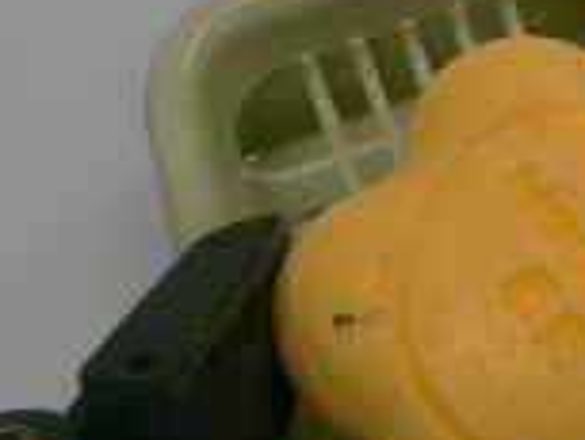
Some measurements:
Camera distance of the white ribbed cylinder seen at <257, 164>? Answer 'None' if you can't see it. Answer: None
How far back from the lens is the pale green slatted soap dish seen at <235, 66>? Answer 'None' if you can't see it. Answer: The pale green slatted soap dish seen at <235, 66> lies at roughly 130 millimeters from the camera.
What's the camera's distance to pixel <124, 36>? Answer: The z-distance from the camera to pixel <124, 36> is 173 millimeters.
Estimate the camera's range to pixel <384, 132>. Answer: The camera's distance to pixel <384, 132> comes out to 141 millimeters.
